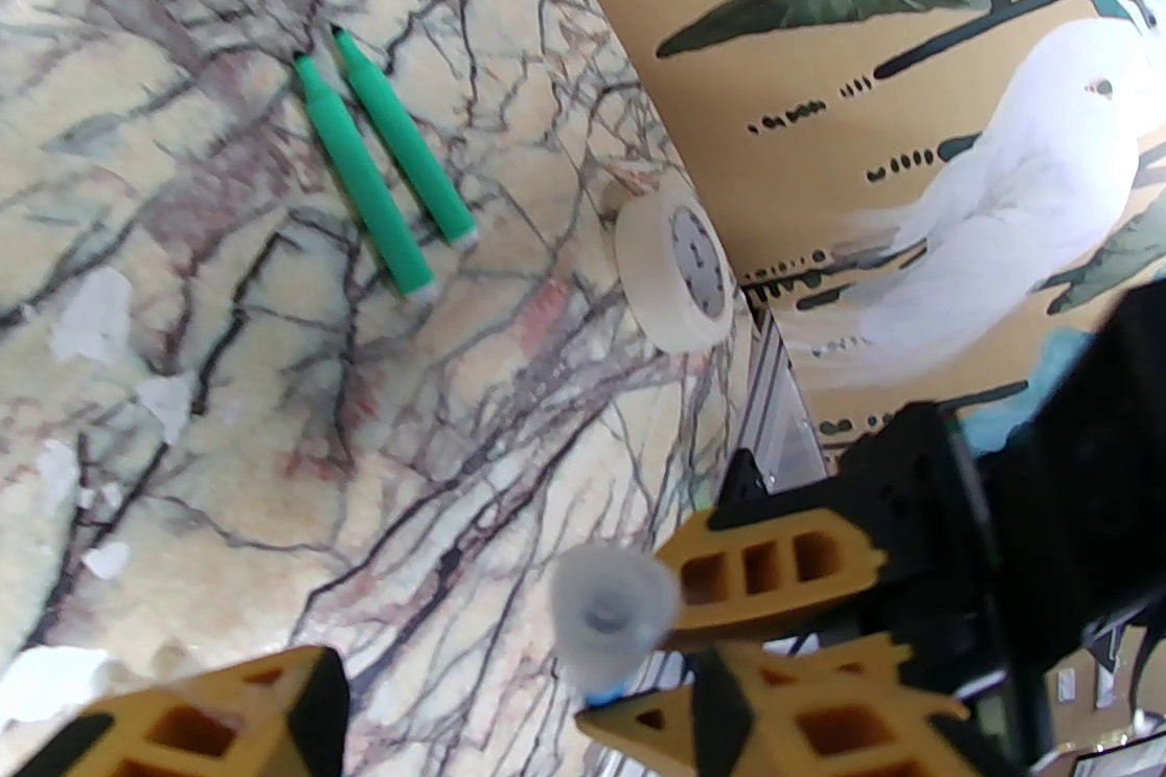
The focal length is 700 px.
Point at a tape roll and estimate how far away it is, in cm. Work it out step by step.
Location: (670, 255)
Edges: (648, 195), (699, 348)
Apparent size = sqrt((699 - 648)^2 + (348 - 195)^2) = 161 px
Physical size: about 11.1 cm
Distance from the camera = focal length * physical size / apparent size = 700 * 11.1 / 161 = 48.3 cm
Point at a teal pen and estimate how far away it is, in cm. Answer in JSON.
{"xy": [396, 129], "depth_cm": 30.4}
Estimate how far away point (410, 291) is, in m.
0.292
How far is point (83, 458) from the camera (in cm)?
17.5
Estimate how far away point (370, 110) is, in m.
0.301
